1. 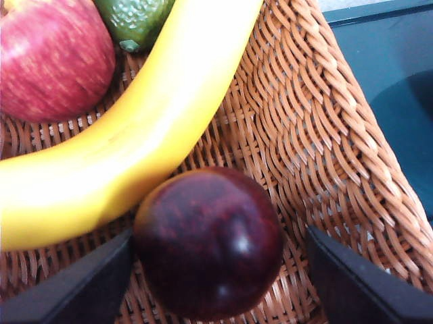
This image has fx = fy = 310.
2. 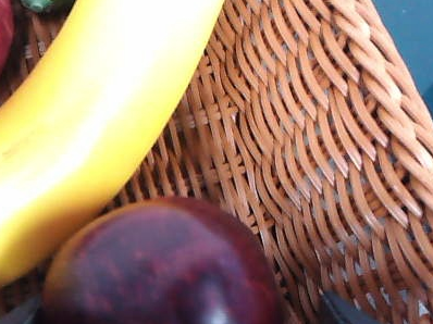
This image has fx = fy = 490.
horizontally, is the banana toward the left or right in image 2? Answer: left
